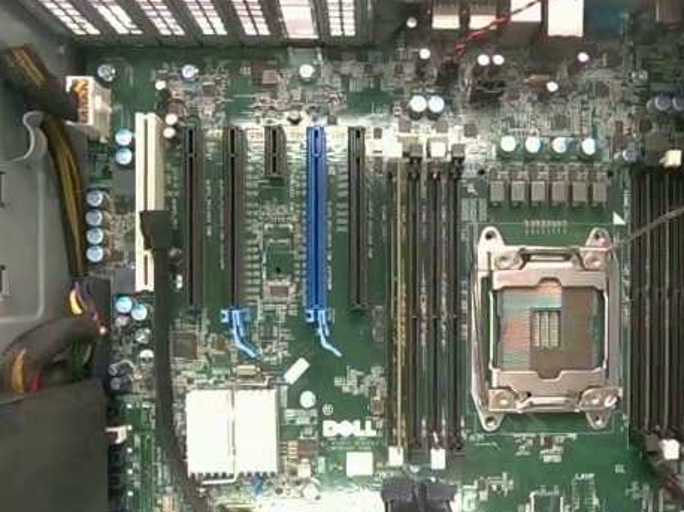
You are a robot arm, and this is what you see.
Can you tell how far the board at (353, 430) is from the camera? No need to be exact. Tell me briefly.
Close to 291 mm.
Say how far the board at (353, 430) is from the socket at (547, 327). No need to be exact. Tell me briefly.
Roughly 111 mm in a straight line.
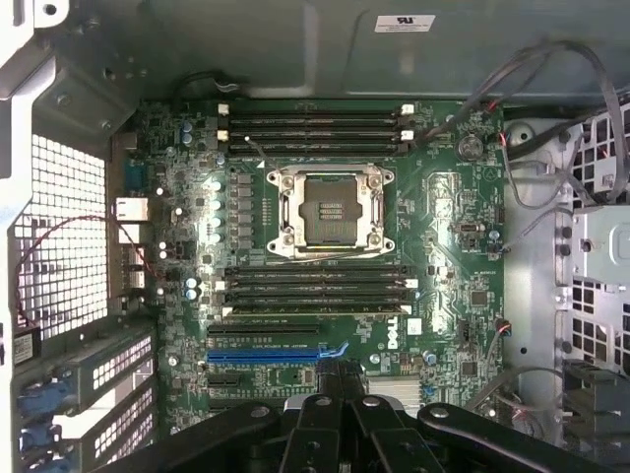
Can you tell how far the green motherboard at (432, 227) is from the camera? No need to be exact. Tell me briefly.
Close to 318 mm.
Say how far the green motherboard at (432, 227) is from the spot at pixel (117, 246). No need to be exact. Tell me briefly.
Roughly 247 mm in a straight line.
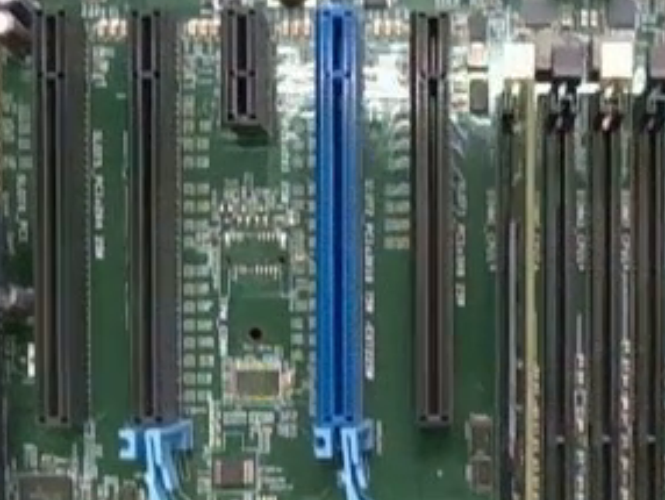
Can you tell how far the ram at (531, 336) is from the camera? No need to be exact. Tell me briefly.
Close to 200 mm.
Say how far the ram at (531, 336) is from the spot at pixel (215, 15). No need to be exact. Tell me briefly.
Roughly 101 mm in a straight line.
